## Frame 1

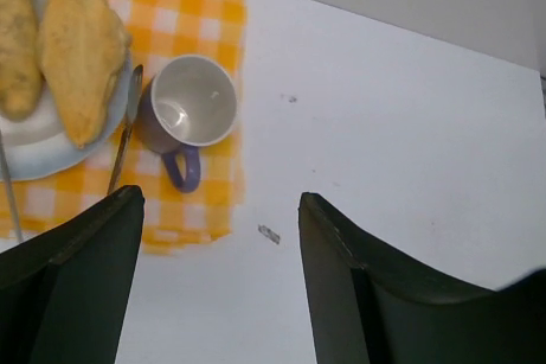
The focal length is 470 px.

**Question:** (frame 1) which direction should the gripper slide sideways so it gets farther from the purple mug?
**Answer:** right

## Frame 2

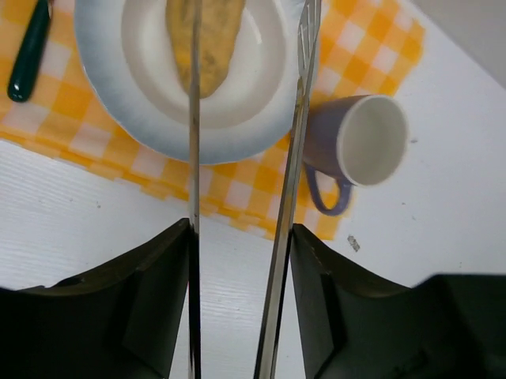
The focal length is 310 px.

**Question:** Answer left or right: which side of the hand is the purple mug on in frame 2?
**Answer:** right

